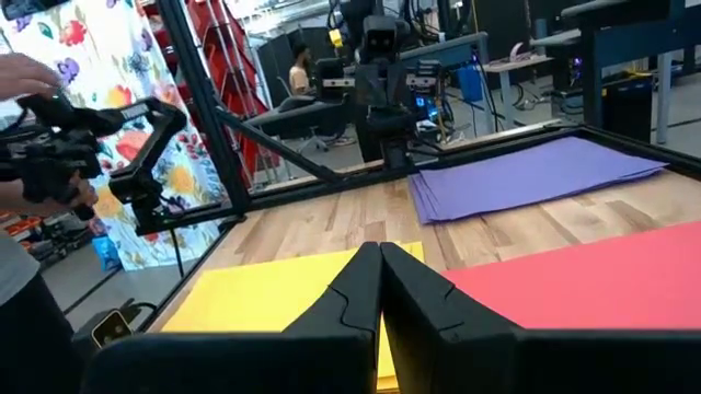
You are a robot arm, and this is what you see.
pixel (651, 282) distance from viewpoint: 313 mm
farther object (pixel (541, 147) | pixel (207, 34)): pixel (207, 34)
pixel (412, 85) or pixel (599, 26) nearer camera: pixel (412, 85)
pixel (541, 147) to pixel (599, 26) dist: 489 mm
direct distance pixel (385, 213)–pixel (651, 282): 353 mm
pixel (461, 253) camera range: 431 mm
